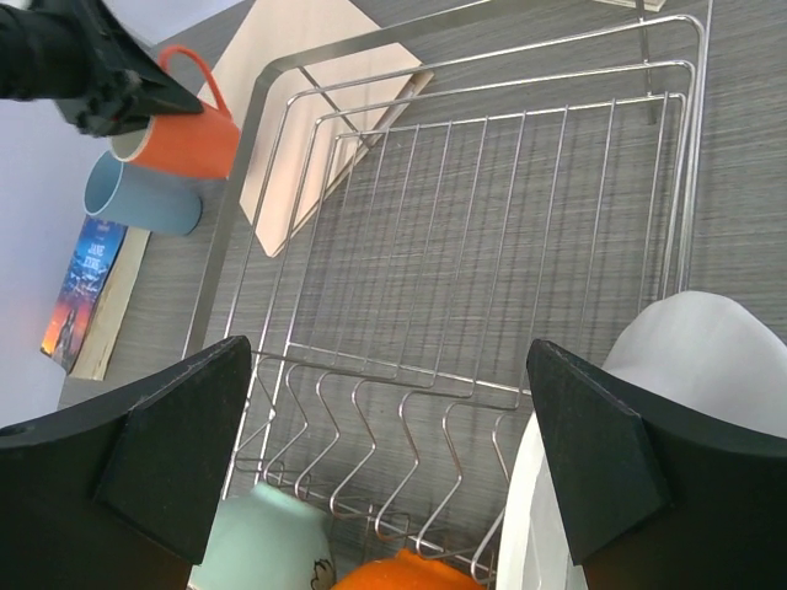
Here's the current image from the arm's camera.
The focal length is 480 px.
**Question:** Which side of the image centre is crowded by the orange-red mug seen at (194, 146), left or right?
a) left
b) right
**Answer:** a)

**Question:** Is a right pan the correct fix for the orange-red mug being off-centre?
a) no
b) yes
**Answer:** a)

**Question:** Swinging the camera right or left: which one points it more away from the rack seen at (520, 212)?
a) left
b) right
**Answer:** a)

